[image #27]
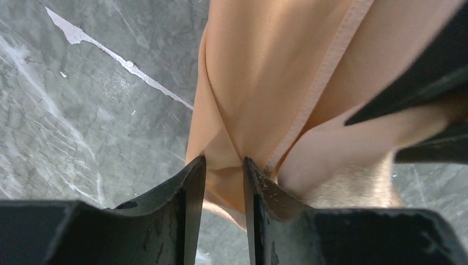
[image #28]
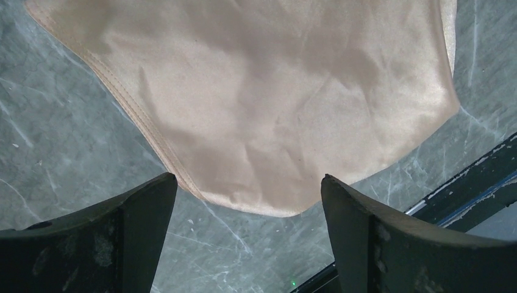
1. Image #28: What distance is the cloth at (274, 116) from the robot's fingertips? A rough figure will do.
Around 10 centimetres.
